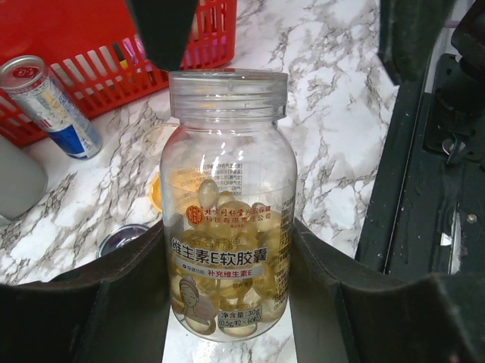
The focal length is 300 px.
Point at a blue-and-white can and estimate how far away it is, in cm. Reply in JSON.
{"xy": [27, 79], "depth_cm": 30.8}
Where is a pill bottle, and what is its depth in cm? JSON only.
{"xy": [228, 162], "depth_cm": 8.9}
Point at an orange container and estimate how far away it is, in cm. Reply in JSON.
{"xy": [86, 39], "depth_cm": 34.6}
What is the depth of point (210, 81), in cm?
8.0
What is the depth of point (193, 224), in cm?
9.4
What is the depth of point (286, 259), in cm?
11.0
